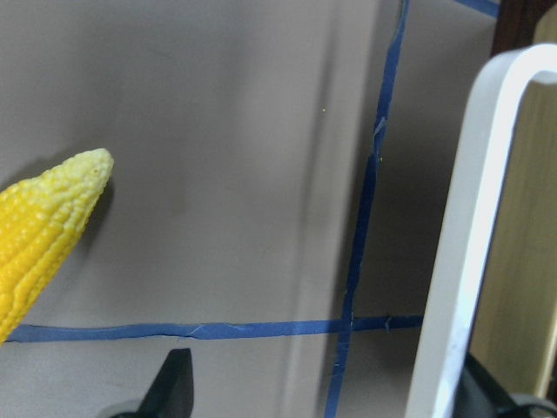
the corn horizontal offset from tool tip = Left by 5 inches
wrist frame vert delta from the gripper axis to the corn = Up by 2 inches
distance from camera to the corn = 7 inches
